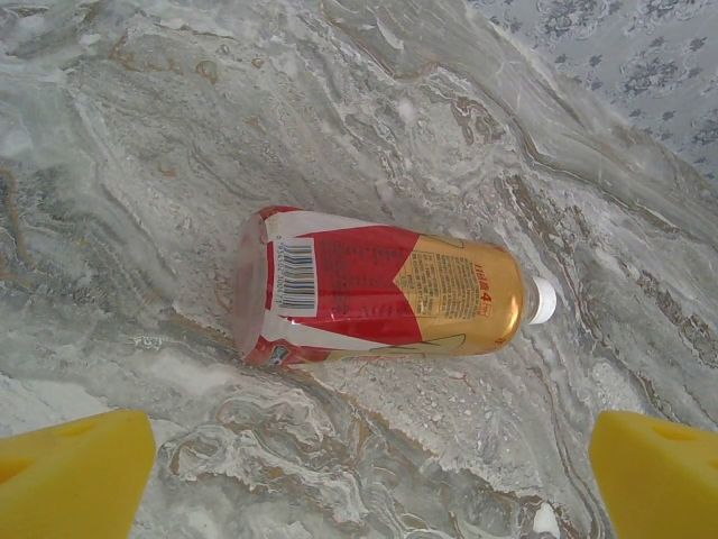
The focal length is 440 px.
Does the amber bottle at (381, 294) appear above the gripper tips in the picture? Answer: yes
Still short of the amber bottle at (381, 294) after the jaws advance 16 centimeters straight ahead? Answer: no
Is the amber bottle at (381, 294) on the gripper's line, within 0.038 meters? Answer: yes
